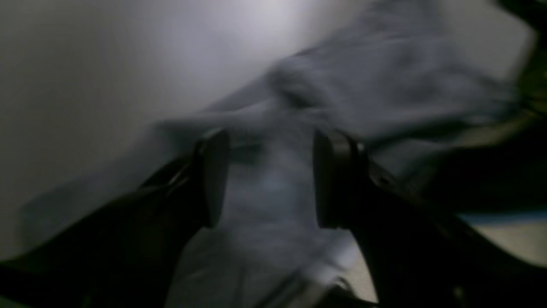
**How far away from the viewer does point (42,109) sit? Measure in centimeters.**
19.3

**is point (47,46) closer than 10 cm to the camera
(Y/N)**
N

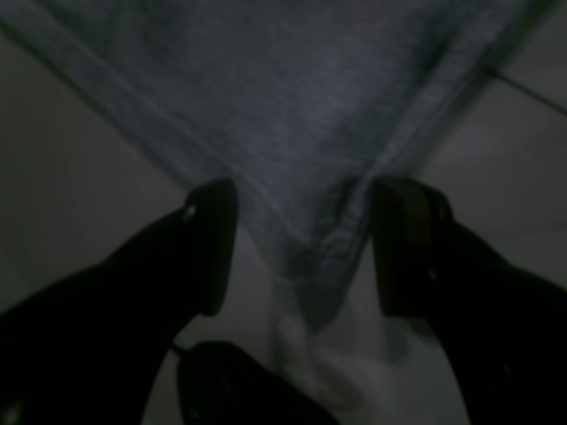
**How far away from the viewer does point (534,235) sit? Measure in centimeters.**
8.8

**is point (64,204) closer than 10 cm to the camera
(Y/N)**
N

